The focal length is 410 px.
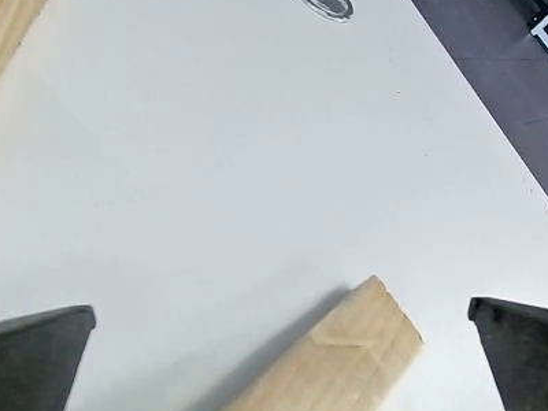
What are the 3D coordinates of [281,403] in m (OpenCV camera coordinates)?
(0.002, 0.063, 0.125)

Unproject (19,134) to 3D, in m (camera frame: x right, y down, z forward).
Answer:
(-0.095, -0.026, 0.167)

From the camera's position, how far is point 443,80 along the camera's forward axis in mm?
359

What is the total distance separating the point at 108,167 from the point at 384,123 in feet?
0.612

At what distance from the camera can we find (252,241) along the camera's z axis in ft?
0.616

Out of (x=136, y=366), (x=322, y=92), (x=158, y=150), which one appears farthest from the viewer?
(x=322, y=92)

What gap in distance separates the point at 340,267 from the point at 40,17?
17.8cm

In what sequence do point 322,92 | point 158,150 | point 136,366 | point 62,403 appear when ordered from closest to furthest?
point 62,403
point 136,366
point 158,150
point 322,92

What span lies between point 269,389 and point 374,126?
0.671ft

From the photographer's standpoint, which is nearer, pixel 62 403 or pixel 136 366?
pixel 62 403

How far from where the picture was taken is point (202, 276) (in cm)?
16.7

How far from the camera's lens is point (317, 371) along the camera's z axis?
0.137m

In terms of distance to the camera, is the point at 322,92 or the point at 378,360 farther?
the point at 322,92

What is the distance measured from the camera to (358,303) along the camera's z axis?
0.164 metres

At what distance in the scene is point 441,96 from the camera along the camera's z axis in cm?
34.4

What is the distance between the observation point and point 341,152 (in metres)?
0.254

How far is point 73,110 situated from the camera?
18.4 cm

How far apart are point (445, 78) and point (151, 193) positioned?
0.289 meters

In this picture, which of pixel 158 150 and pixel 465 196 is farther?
pixel 465 196

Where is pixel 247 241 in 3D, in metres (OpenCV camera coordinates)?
(-0.012, 0.017, 0.186)

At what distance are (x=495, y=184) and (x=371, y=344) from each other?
0.219 meters

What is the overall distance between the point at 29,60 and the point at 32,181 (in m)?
0.061

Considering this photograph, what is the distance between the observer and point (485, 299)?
90 millimetres
